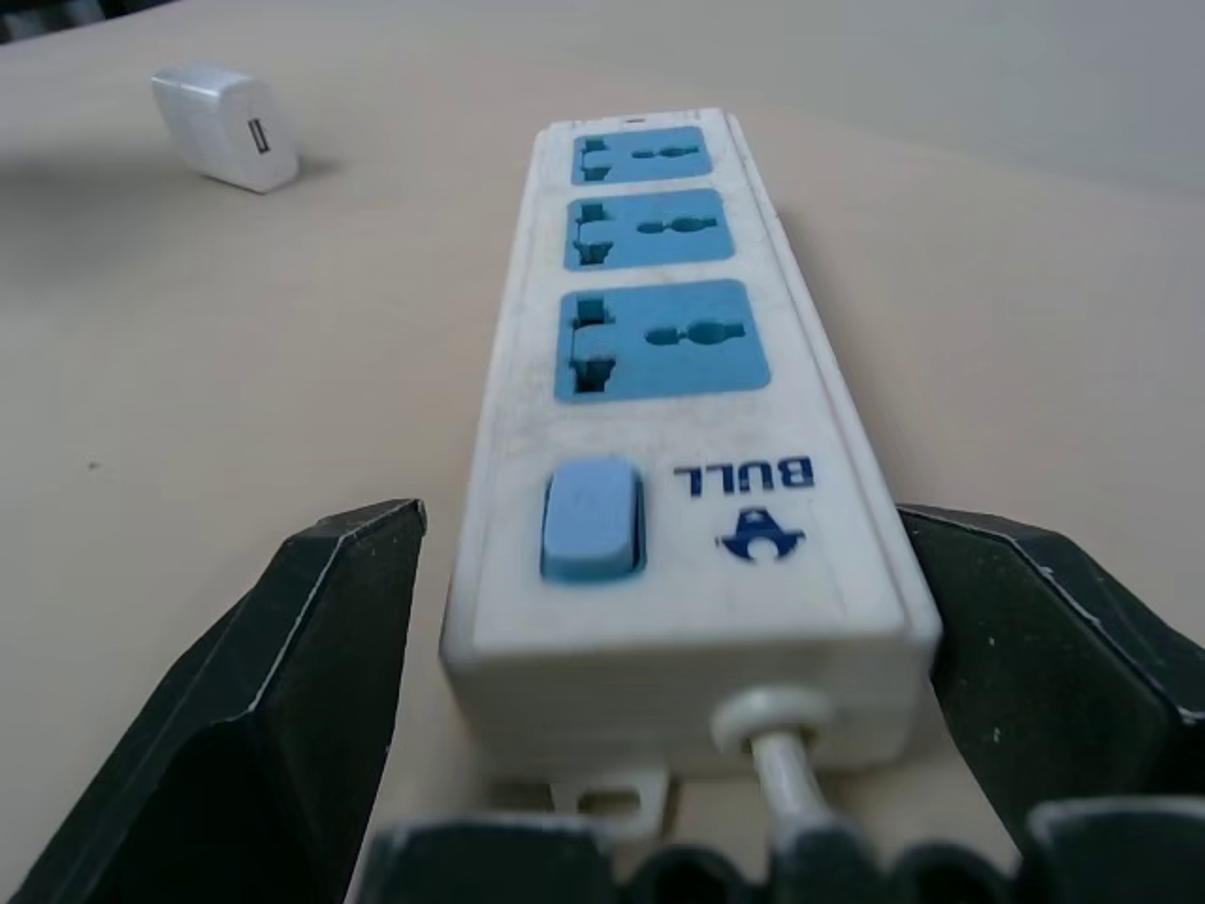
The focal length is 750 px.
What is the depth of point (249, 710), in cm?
5.8
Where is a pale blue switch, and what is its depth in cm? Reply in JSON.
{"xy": [592, 507], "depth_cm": 8.8}
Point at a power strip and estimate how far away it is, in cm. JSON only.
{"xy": [688, 584], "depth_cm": 8.3}
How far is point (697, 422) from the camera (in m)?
0.103
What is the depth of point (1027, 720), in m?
0.070
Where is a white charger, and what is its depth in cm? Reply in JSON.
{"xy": [228, 127], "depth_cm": 25.1}
